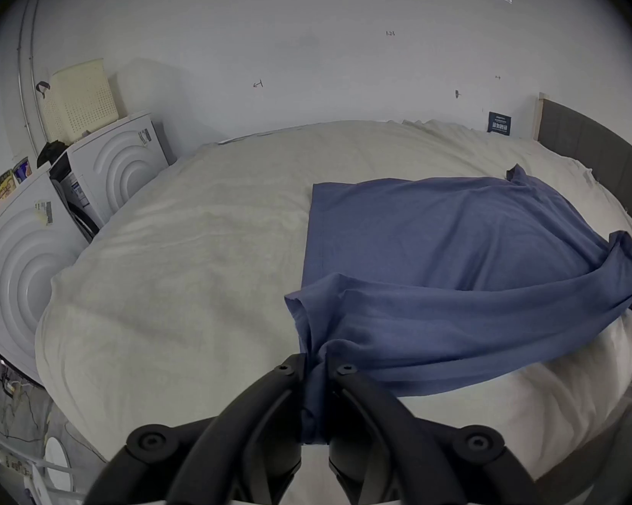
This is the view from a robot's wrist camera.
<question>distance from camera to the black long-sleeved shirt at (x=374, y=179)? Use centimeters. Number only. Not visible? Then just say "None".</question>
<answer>None</answer>
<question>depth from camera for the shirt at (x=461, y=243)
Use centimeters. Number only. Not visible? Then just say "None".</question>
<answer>23.1</answer>
